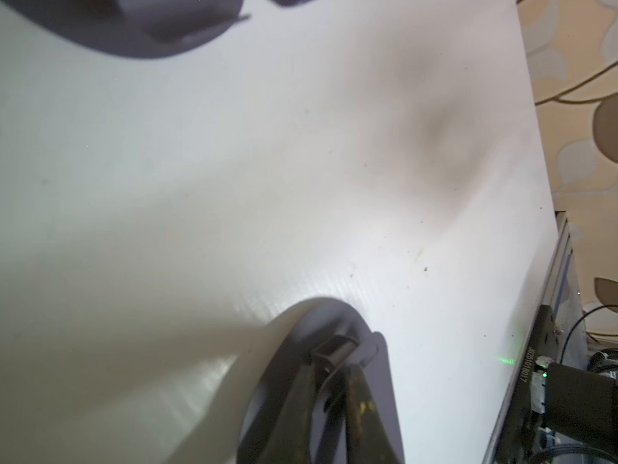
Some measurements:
Query: Going by depth from the camera, is the spot at (x=358, y=53) the nearer one relative to the spot at (x=543, y=186)? Format: JSON
Result: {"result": true}
Query: What's the z-distance of the spot at (x=560, y=219) from the camera (centimeters)? Format: JSON
Result: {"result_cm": 41.4}
Query: How much distance separates the camera from the spot at (x=22, y=50) (centimeters)? Format: JSON
Result: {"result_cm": 7.2}
Query: Relative to the camera, is the spot at (x=402, y=243) nearer than the spot at (x=167, y=140)? Format: JSON
Result: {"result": false}
